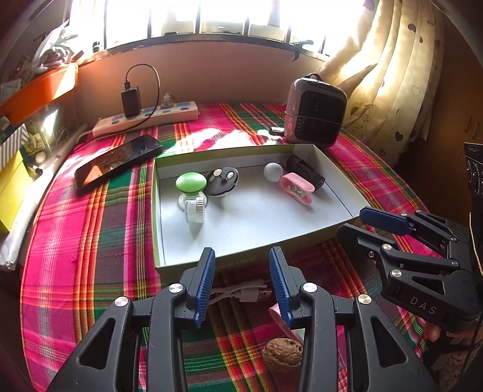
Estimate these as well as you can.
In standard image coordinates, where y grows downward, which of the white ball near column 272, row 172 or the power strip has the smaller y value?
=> The power strip
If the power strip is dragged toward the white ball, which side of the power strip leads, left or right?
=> Right
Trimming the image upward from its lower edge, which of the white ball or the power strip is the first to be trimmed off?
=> The white ball
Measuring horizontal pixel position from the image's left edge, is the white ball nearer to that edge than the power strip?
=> No
